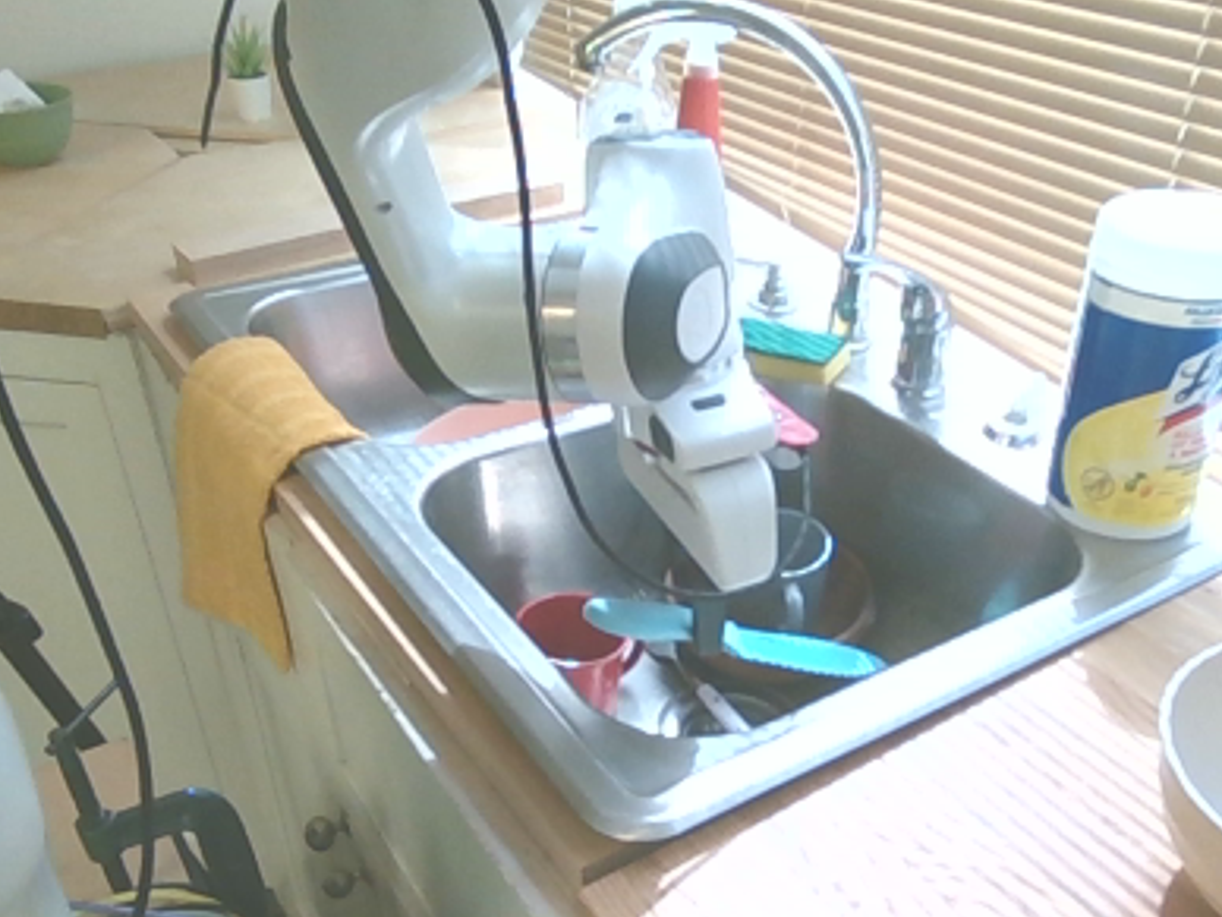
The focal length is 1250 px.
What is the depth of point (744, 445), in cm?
72.2
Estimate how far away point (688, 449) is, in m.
0.71
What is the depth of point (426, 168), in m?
0.63
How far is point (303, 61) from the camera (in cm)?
52.0
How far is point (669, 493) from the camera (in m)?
0.81
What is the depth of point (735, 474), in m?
0.73
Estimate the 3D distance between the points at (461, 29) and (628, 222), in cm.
18.7
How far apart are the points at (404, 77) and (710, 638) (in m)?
0.46
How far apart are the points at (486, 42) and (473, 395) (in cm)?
23.7
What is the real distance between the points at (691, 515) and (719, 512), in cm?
4.9
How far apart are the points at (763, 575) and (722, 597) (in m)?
0.10
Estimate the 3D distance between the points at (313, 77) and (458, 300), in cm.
15.3
